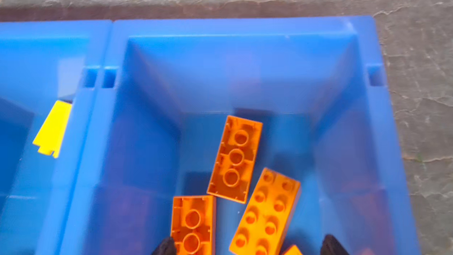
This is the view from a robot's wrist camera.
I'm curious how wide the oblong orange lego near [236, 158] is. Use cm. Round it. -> Around 3 cm.
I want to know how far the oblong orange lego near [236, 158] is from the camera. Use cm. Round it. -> Around 20 cm.
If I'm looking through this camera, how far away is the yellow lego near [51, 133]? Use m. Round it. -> Around 0.21 m.
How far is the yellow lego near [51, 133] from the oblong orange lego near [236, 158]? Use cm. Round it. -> Around 16 cm.
